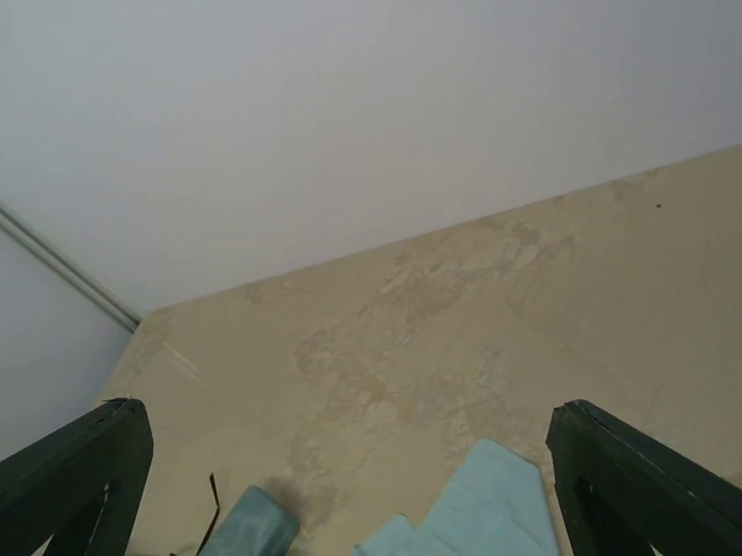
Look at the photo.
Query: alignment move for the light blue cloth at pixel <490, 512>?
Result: 11.9 cm to the right and 30.3 cm down should do it.
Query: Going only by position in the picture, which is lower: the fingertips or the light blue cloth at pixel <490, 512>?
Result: In the picture, the light blue cloth at pixel <490, 512> appears lower than the fingertips.
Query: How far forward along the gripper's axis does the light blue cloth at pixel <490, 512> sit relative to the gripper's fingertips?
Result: 20.2 cm or so.
